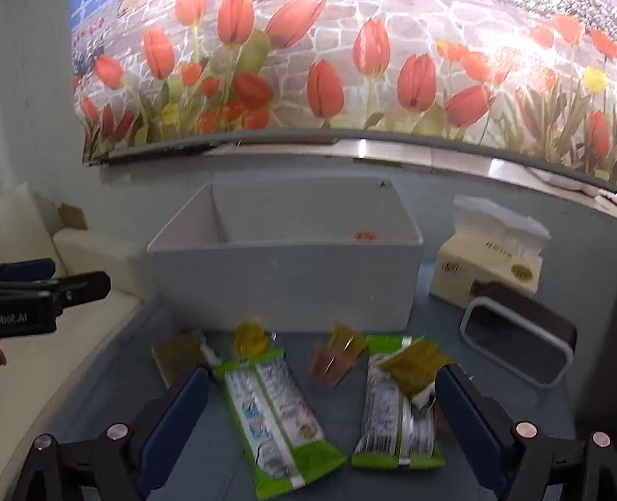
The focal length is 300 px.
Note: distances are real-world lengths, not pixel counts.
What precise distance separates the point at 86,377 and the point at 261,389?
0.241 meters

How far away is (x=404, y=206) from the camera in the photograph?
0.339 meters

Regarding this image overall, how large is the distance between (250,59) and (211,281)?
0.390 metres

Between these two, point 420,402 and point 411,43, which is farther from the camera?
point 411,43

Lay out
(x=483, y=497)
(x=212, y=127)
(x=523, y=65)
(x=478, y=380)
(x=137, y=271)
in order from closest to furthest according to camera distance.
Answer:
1. (x=483, y=497)
2. (x=478, y=380)
3. (x=523, y=65)
4. (x=212, y=127)
5. (x=137, y=271)

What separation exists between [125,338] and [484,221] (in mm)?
475

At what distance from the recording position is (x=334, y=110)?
17.36 inches

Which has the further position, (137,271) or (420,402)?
(137,271)

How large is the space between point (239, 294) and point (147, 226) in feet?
2.091

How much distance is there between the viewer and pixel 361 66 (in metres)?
0.394

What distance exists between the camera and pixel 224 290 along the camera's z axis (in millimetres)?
306

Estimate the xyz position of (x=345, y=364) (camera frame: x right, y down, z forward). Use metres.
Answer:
(0.035, 0.106, 0.266)

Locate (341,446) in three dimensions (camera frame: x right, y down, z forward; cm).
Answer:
(2.7, 16.6, 21.6)

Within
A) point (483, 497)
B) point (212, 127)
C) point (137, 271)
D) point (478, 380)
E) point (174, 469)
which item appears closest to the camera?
point (483, 497)

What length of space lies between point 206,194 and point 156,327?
0.214m

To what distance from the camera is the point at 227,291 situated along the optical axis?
30.6cm

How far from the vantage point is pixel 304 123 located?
0.465 m

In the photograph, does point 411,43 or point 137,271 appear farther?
point 137,271

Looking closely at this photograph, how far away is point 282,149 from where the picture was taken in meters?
0.576

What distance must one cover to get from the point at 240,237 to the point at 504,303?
40.4cm

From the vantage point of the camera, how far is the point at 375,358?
0.928 ft

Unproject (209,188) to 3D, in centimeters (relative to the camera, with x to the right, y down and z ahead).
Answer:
(-15.8, -10.1, 45.6)

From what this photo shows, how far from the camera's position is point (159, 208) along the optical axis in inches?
29.16
